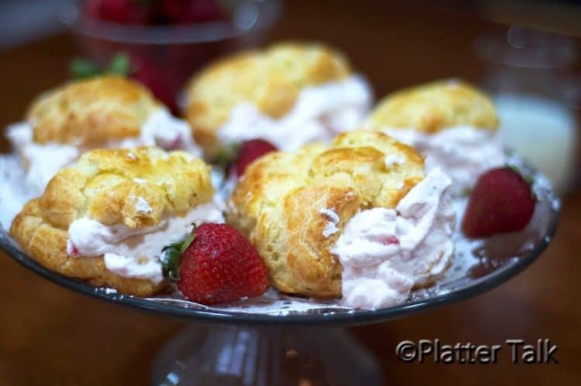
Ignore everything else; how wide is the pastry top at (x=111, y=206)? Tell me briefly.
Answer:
In reality, the pastry top at (x=111, y=206) is 0.075 m wide.
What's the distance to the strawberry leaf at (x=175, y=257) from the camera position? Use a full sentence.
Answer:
The camera is separated from the strawberry leaf at (x=175, y=257) by 0.399 m.
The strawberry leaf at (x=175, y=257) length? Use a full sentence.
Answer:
The estimate for the length of the strawberry leaf at (x=175, y=257) is 0.022 m.
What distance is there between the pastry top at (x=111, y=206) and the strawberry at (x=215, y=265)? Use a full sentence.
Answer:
distance from the pastry top at (x=111, y=206) to the strawberry at (x=215, y=265) is roughly 0.045 m
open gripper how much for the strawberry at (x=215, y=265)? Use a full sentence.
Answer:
From the image, the width of the strawberry at (x=215, y=265) is estimated at 0.029 m.
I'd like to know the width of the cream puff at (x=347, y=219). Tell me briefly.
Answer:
Width-wise, the cream puff at (x=347, y=219) comes in at 0.083 m.
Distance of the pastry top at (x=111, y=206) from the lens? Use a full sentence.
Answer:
The distance between the lens and the pastry top at (x=111, y=206) is 0.399 m.
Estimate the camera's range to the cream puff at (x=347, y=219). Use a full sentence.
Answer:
The picture puts the cream puff at (x=347, y=219) at a depth of 0.404 m.
